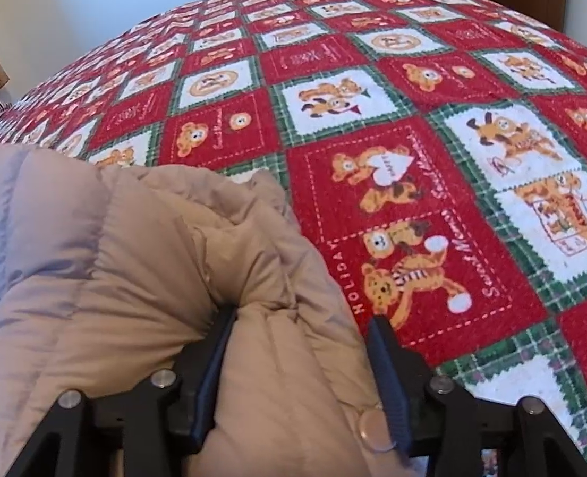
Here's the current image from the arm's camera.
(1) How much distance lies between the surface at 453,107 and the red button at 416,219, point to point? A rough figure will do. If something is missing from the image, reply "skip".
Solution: skip
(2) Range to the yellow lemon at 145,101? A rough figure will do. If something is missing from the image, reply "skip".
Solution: skip
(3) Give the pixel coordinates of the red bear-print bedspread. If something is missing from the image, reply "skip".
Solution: 498,175
